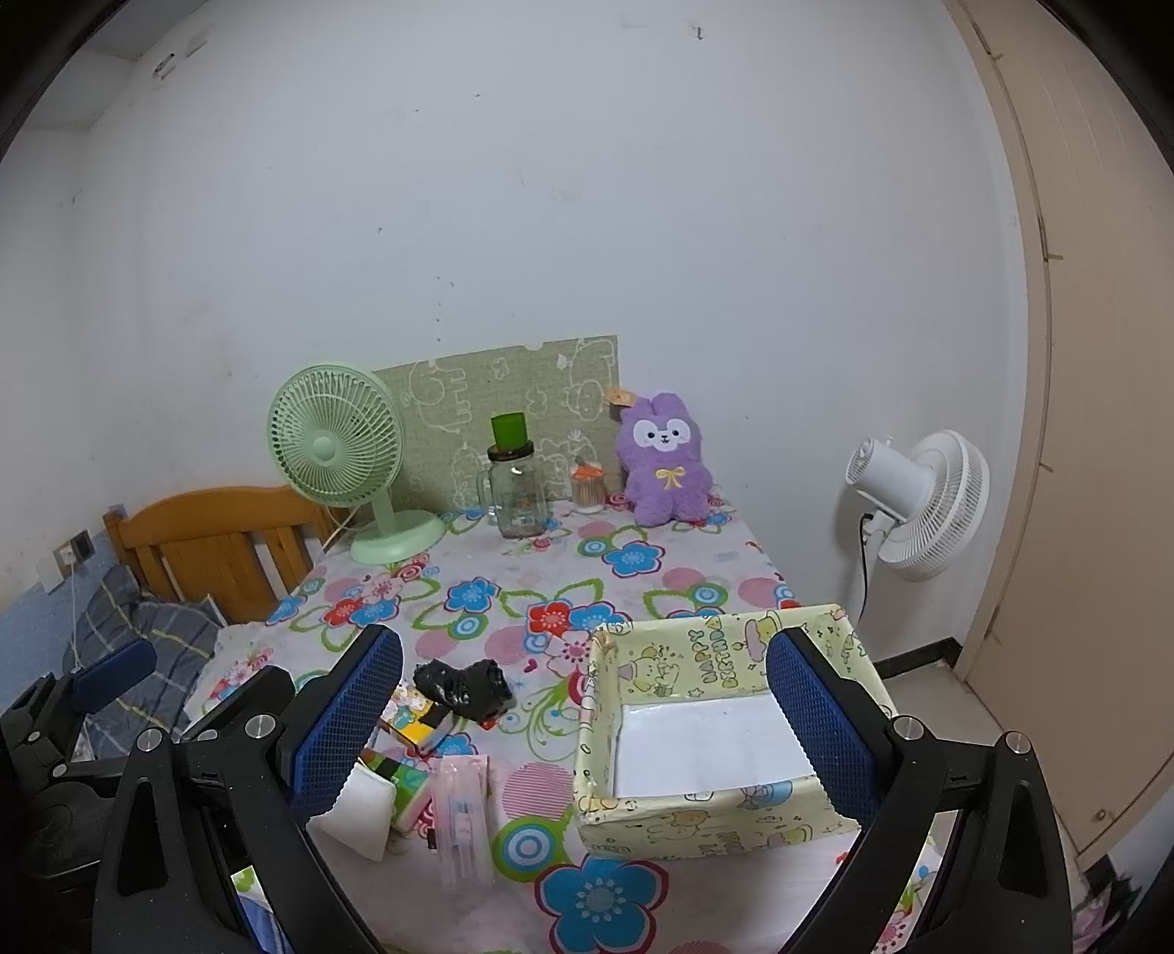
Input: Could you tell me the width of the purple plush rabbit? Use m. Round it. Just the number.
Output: 0.12
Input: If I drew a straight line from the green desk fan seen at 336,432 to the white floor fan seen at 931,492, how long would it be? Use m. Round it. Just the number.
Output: 0.94
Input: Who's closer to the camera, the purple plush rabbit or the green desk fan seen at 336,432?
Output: green desk fan
